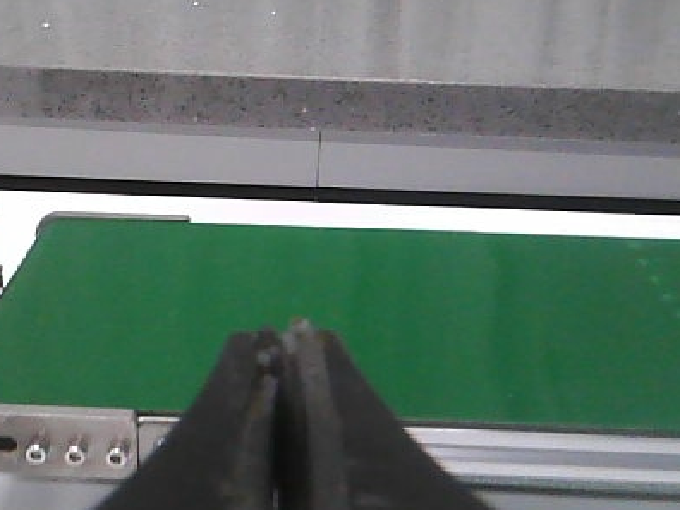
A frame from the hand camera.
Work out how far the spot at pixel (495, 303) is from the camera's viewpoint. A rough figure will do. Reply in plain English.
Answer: The spot at pixel (495, 303) appears at a camera distance of 0.39 m.
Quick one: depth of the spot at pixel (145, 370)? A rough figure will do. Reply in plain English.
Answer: The depth at the spot at pixel (145, 370) is 0.33 m.
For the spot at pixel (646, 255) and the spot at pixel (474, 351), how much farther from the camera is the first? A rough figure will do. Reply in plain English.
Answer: The range offset of the spot at pixel (646, 255) beyond the spot at pixel (474, 351) is 0.08 m.
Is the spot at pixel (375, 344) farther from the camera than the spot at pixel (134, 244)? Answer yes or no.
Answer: No
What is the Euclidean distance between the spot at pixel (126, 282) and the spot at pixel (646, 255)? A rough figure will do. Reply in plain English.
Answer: As the crow flies, the spot at pixel (126, 282) to the spot at pixel (646, 255) is 0.25 m.
